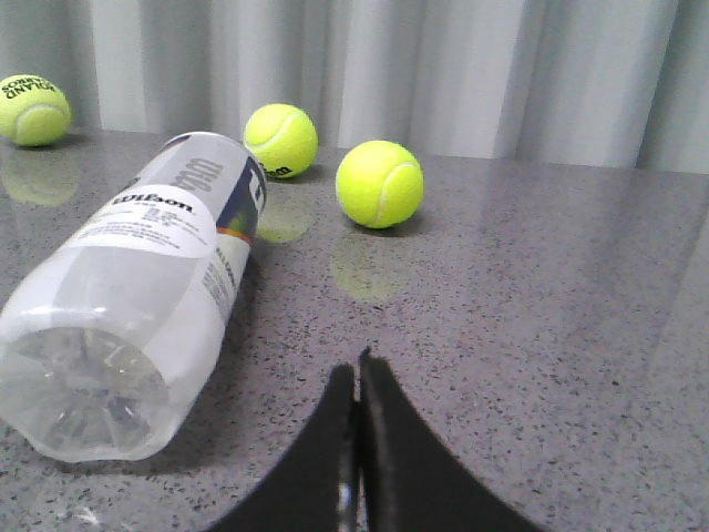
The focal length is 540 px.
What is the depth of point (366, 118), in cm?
63.6
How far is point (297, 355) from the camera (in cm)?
26.8
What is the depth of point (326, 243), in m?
0.389
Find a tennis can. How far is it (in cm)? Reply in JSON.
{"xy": [145, 288], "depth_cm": 19.1}
